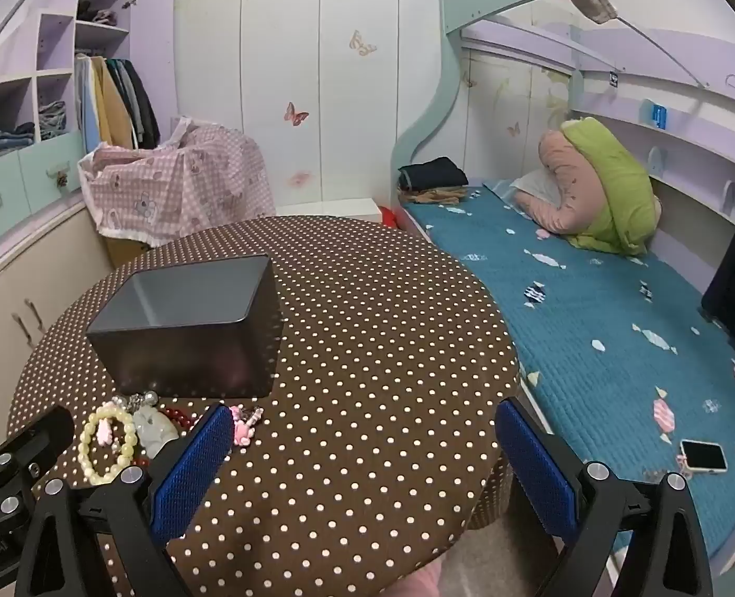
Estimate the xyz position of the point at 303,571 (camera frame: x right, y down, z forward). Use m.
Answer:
(-0.032, 0.137, 0.118)

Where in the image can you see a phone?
(703,456)

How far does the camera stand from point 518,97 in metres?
1.480

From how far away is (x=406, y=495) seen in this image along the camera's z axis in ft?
0.513

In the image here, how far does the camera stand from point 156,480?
0.059m

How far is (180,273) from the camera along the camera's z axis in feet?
0.801

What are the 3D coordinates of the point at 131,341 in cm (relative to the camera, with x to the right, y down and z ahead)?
(-16.6, 2.8, 18.2)

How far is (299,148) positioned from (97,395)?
1.622 metres

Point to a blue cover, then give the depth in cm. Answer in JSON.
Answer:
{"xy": [602, 325], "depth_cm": 72.9}

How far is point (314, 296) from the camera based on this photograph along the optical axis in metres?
0.329

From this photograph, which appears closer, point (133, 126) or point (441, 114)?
point (133, 126)

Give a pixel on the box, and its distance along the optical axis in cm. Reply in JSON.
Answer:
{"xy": [189, 325], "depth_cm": 18.1}

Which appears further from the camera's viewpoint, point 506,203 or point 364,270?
point 506,203

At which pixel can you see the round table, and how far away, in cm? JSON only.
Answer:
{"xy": [367, 309], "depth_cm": 30.9}

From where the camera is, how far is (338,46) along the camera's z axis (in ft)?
4.196

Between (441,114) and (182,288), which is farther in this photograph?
(441,114)

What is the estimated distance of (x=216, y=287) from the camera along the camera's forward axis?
218 mm

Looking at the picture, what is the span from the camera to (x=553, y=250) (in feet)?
3.688

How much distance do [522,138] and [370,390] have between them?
6.460 ft

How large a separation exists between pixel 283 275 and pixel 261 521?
275 mm

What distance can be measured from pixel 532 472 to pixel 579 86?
7.522ft
